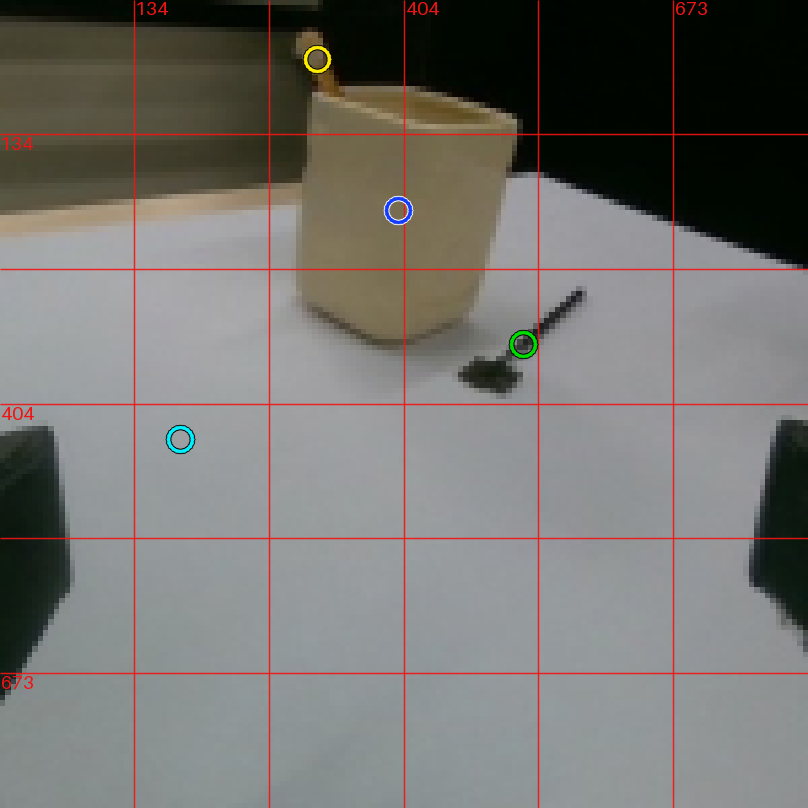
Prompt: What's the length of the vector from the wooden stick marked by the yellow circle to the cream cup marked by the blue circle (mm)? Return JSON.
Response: {"answer_mm": 85}

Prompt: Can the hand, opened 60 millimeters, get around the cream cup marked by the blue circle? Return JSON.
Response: {"answer": false}

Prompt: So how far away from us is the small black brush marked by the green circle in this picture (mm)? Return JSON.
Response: {"answer_mm": 393}

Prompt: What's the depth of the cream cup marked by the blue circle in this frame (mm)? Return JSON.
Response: {"answer_mm": 333}

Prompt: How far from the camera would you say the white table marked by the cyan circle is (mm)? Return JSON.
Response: {"answer_mm": 286}

